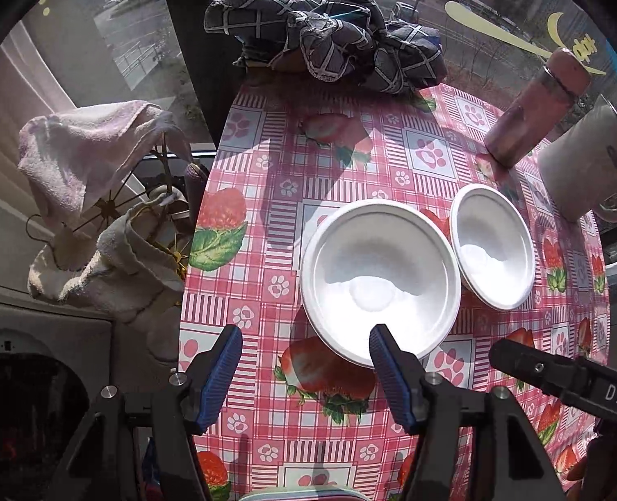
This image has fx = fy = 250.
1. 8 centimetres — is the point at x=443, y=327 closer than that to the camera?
no
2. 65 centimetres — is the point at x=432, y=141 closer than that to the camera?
yes
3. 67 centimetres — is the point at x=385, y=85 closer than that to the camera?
yes
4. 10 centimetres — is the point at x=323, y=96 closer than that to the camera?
no
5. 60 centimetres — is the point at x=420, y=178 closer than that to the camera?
yes
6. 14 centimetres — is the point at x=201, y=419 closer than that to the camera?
yes
